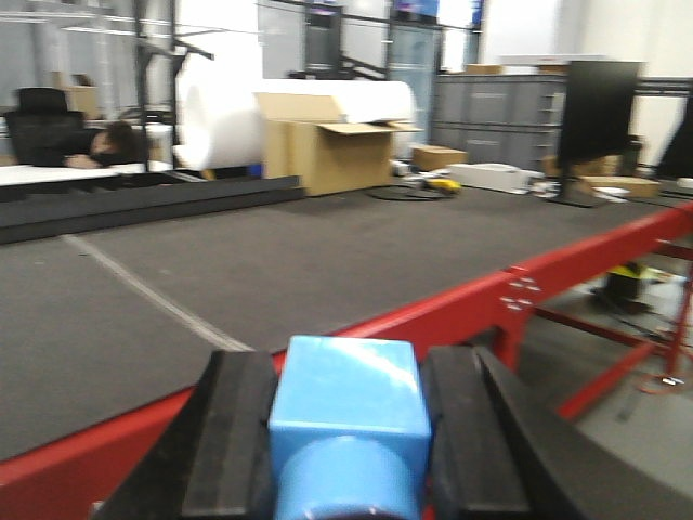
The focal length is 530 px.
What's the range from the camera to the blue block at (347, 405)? 97mm
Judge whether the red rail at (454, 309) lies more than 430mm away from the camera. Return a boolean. True
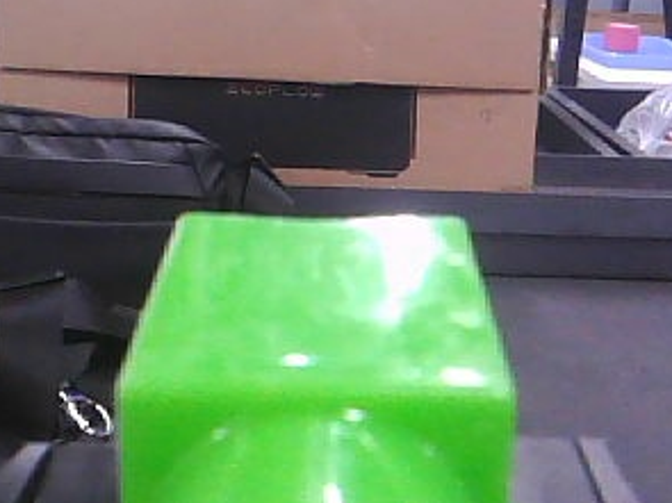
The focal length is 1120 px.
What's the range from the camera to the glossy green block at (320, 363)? 87mm
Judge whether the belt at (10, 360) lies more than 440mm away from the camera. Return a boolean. True
